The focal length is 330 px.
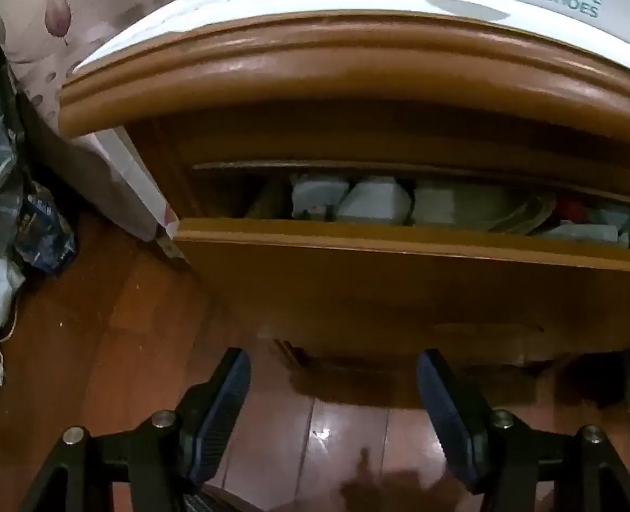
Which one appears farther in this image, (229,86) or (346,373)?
(346,373)

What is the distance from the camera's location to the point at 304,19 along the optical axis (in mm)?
103

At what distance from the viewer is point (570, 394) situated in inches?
16.31

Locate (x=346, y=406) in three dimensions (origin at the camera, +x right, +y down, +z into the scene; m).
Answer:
(0.049, 0.240, 0.488)

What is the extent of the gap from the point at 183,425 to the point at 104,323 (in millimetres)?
710

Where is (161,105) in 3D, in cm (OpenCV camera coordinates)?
(-6.9, -6.7, 12.5)

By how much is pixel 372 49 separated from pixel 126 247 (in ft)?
2.656

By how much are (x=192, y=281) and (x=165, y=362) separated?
6.94 inches

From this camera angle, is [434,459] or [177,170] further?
[434,459]

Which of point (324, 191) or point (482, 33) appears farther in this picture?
point (324, 191)

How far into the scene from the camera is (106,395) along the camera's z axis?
53.1 cm

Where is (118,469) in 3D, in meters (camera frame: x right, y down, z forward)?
(-0.053, 0.055, 0.062)

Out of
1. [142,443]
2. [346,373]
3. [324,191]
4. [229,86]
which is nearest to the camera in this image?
[142,443]

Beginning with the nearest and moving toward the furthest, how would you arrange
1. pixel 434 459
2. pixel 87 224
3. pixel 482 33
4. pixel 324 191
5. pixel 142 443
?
pixel 142 443
pixel 482 33
pixel 324 191
pixel 434 459
pixel 87 224

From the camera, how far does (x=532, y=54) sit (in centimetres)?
8.6

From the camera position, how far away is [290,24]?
0.105 m

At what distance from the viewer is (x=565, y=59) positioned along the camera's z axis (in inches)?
3.27

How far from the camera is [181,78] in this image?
117 mm

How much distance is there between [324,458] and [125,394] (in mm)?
397

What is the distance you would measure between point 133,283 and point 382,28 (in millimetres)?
736

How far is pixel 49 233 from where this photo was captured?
0.709 m

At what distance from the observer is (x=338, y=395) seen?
1.643 feet

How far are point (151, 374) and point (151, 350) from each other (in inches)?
1.97
